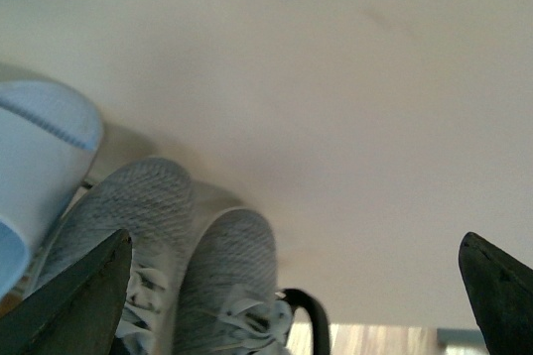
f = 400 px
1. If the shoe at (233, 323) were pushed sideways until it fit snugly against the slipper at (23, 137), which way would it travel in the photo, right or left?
left
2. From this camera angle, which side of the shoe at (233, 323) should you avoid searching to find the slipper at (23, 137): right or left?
right
